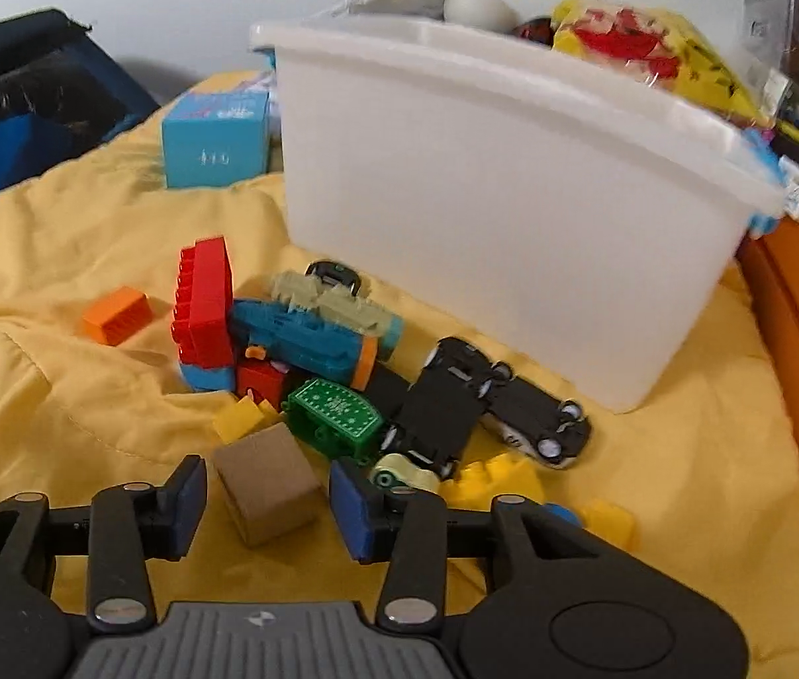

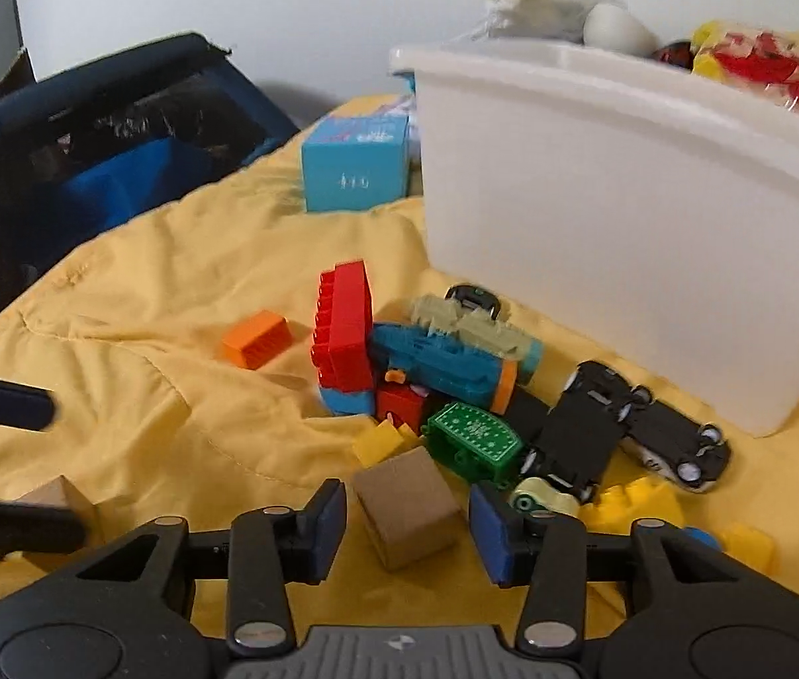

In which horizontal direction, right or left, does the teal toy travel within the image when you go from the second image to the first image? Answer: left
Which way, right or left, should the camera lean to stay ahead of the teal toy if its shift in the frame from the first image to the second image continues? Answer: right
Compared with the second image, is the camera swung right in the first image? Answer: yes
